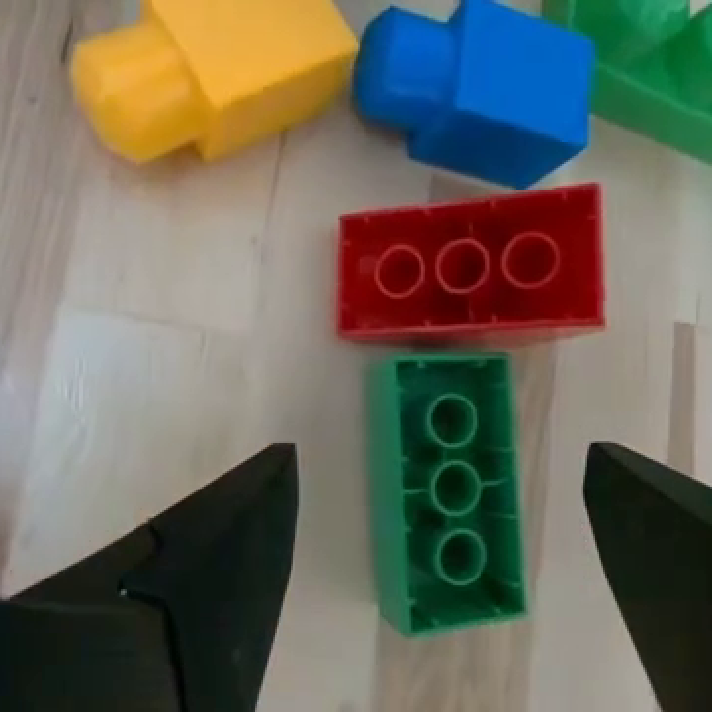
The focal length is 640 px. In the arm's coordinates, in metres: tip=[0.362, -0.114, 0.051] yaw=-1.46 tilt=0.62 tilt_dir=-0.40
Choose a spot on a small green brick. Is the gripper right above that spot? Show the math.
Small green brick: pixel (447, 517)
Where the gripper would land: (371, 475)
Error right in the image: about 0.018 m
Error up in the image: about -0.010 m
Image right, in the arm's axes = (cos(yaw), sin(yaw)) = (cos(-1.46), sin(-1.46)) = (0.111, -0.994)
Image up, in the arm's axes = (-sin(yaw), cos(yaw)) = (0.994, 0.111)
Move = error right * image right + error up * image up = 0.018 * (0.111, -0.994) + (-0.010) * (0.994, 0.111) = (-0.008, -0.019) m
Goal = tip + move = (0.362, -0.114) + (-0.008, -0.019) = (0.354, -0.133) m
Length of the move = sqrt((-0.008)^2 + (-0.019)^2) = 0.021 m
Lined up (within 0.02 m)? 0.021 >= 0.02, so no
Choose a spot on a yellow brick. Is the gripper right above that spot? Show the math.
Yellow brick: pixel (216, 78)
Where the gripper would land: (371, 475)
Error right in the image: about -0.041 m
Error up in the image: about 0.081 m
Image right, in the arm's axes = (cos(yaw), sin(yaw)) = (cos(-1.46), sin(-1.46)) = (0.111, -0.994)
Image up, in the arm's axes = (-sin(yaw), cos(yaw)) = (0.994, 0.111)
Move = error right * image right + error up * image up = -0.041 * (0.111, -0.994) + 0.081 * (0.994, 0.111) = (0.076, 0.050) m
Goal = tip + move = (0.362, -0.114) + (0.076, 0.050) = (0.438, -0.064) m
Length of the move = sqrt(0.076^2 + 0.050^2) = 0.091 m
Lined up (within 0.02 m)? 0.091 >= 0.02, so no
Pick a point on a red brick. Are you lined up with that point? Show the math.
Red brick: pixel (473, 262)
Where the gripper would land: (371, 475)
Error right in the image: about 0.021 m
Error up in the image: about 0.051 m
Image right, in the arm's axes = (cos(yaw), sin(yaw)) = (cos(-1.46), sin(-1.46)) = (0.111, -0.994)
Image up, in the arm's axes = (-sin(yaw), cos(yaw)) = (0.994, 0.111)
Move = error right * image right + error up * image up = 0.021 * (0.111, -0.994) + 0.051 * (0.994, 0.111) = (0.053, -0.015) m
Goal = tip + move = (0.362, -0.114) + (0.053, -0.015) = (0.415, -0.129) m
Length of the move = sqrt(0.053^2 + (-0.015)^2) = 0.055 m
Lined up (within 0.02 m)? 0.055 >= 0.02, so no
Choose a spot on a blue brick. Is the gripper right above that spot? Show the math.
Blue brick: pixel (479, 86)
Where the gripper would land: (371, 475)
Error right in the image: about 0.020 m
Error up in the image: about 0.092 m
Image right, in the arm's axes = (cos(yaw), sin(yaw)) = (cos(-1.46), sin(-1.46)) = (0.111, -0.994)
Image up, in the arm's axes = (-sin(yaw), cos(yaw)) = (0.994, 0.111)
Move = error right * image right + error up * image up = 0.020 * (0.111, -0.994) + 0.092 * (0.994, 0.111) = (0.094, -0.010) m
Goal = tip + move = (0.362, -0.114) + (0.094, -0.010) = (0.456, -0.124) m
Length of the move = sqrt(0.094^2 + (-0.010)^2) = 0.095 m
Lined up (within 0.02 m)? 0.095 >= 0.02, so no
